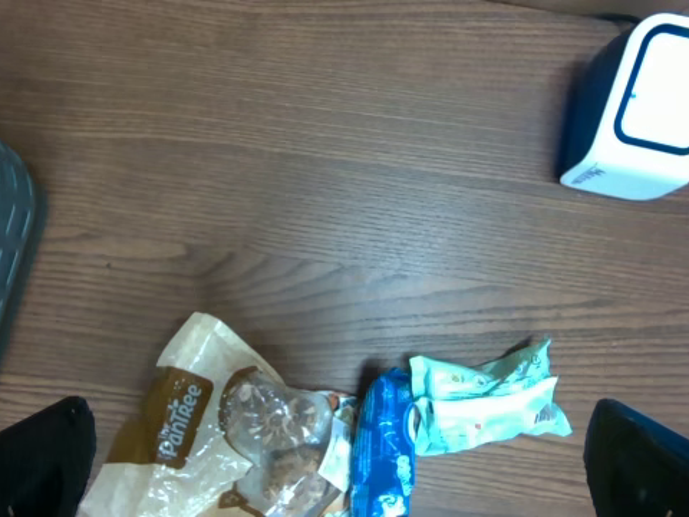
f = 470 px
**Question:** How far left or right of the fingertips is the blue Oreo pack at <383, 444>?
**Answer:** 3.8 centimeters right or so.

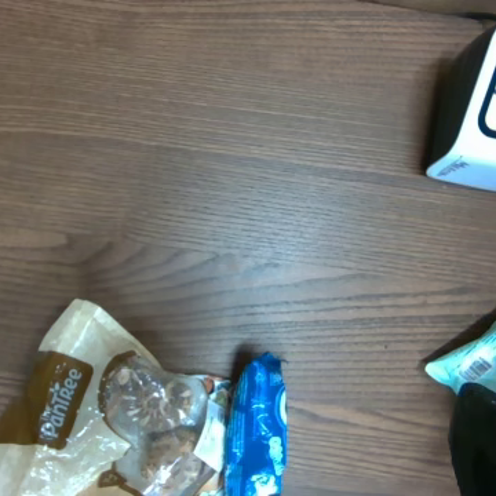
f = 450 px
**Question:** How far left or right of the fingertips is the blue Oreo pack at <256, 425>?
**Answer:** 3.8 centimeters right or so.

